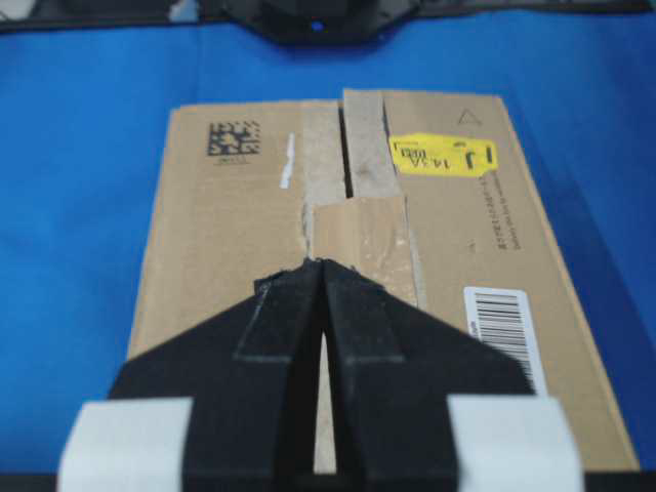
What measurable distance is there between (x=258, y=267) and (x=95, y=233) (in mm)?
219

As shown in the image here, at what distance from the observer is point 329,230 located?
0.34 metres

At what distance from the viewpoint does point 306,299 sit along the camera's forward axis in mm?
127

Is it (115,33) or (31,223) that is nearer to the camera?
(31,223)

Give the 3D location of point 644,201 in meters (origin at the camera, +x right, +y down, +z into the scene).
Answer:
(0.244, -0.041, 0.507)

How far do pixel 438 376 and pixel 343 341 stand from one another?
0.02m

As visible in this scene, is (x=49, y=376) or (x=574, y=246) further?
(x=574, y=246)

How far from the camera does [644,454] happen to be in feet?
1.22

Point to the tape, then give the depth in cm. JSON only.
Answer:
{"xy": [361, 236], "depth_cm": 33.2}

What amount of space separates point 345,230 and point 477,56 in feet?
1.24

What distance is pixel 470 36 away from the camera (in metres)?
0.67

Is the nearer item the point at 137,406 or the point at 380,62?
the point at 137,406

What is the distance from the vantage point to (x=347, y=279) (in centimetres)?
14.4

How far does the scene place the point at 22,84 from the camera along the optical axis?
2.080 ft

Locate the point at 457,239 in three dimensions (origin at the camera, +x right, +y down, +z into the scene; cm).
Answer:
(6.8, -0.8, 33.8)

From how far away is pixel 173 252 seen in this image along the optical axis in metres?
0.34

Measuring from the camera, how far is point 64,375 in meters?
0.41

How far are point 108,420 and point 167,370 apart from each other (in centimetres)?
1.5
